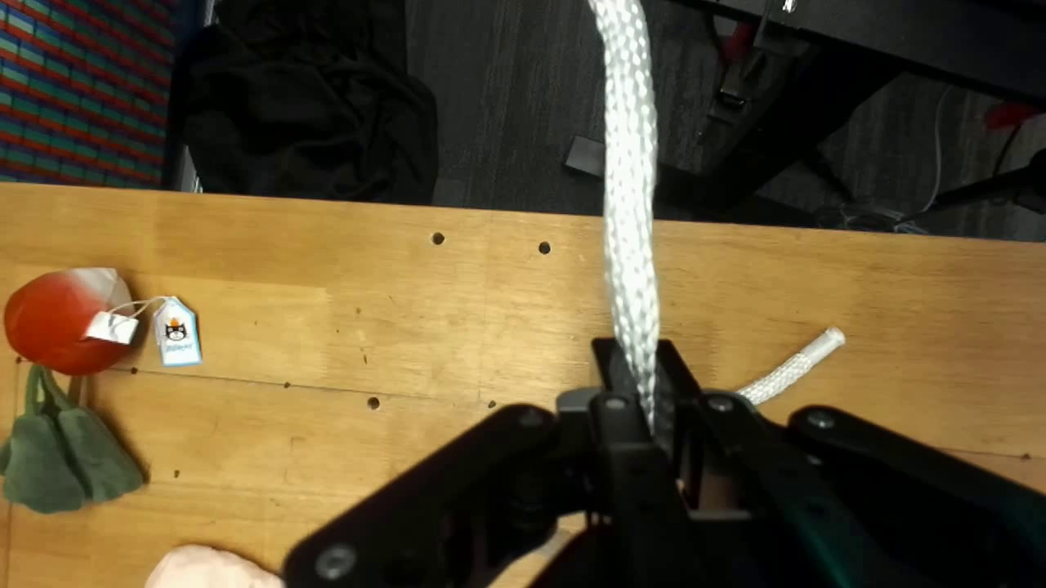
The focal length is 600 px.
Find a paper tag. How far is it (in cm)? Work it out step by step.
Location: (172, 319)
Endpoints: (170, 296), (181, 365)
Size in pixels = √((181 - 170)² + (365 - 296)²) = 70 px
True size ≈ 5.5 cm
Distance = focal length · true size / size in pixels = 600 · 5.5 / 70 = 47.1 cm
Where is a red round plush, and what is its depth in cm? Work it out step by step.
Location: (52, 309)
Endpoints: (39, 277), (81, 375)
Size in pixels = √((81 - 39)² + (375 - 277)²) = 107 px
True size ≈ 7.5 cm
Distance = focal length · true size / size in pixels = 600 · 7.5 / 107 = 42.1 cm
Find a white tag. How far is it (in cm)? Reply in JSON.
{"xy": [110, 327], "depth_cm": 42.7}
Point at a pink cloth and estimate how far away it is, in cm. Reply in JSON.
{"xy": [201, 562], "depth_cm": 45.2}
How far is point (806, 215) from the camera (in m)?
1.23
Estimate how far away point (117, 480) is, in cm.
46.2
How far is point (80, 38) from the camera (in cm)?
109.2
